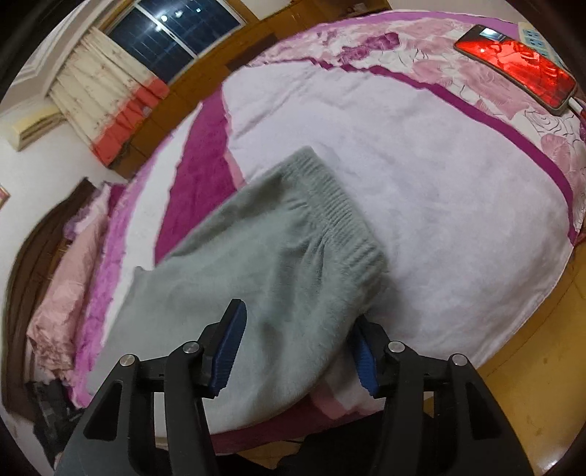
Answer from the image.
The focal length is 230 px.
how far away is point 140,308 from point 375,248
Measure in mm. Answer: 276
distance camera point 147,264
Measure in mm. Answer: 307
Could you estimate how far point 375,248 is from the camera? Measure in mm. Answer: 98
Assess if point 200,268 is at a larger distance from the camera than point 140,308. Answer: no
